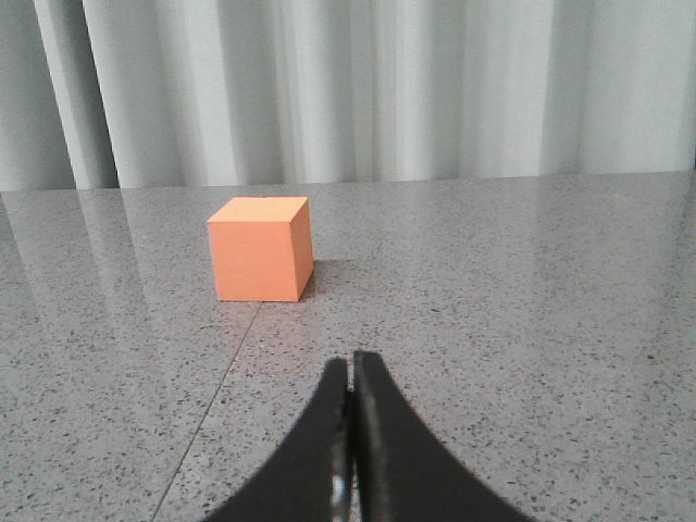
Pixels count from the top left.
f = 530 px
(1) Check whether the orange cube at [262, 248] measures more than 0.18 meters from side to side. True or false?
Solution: false
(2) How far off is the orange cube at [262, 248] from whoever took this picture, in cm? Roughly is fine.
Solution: I'd say 38 centimeters.
